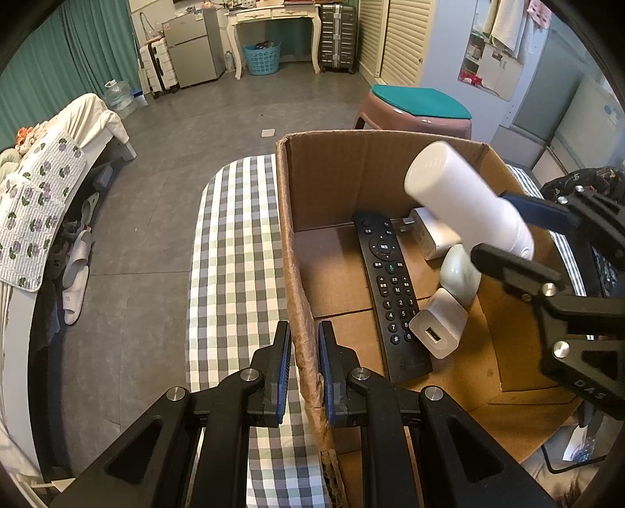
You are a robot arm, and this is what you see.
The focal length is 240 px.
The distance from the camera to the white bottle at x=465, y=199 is 8 centimeters.
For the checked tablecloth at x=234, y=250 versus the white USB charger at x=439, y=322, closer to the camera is the white USB charger.
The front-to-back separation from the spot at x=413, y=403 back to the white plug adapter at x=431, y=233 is 13 centimeters.
